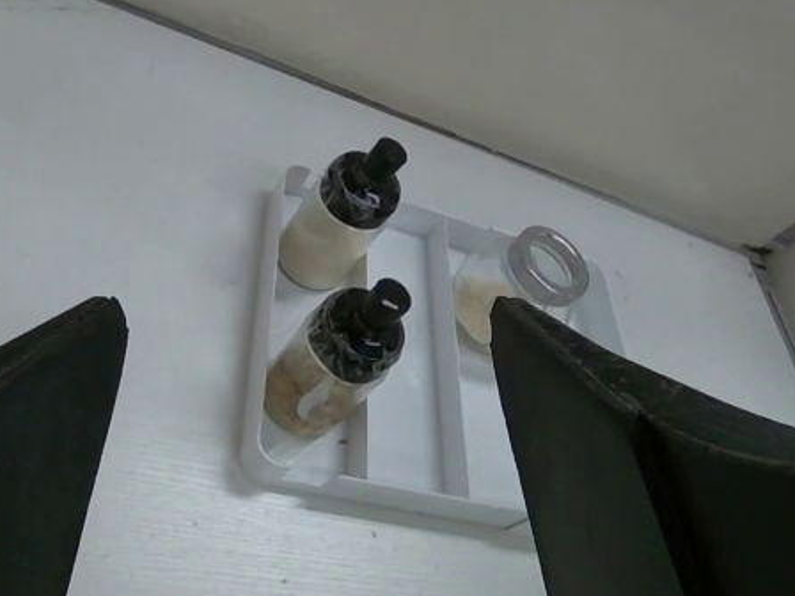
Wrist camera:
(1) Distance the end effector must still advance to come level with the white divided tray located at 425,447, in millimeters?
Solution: ~124 mm
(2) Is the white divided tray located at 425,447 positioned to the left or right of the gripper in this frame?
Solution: right
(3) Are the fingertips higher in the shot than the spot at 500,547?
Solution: yes
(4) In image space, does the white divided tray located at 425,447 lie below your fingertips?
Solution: yes
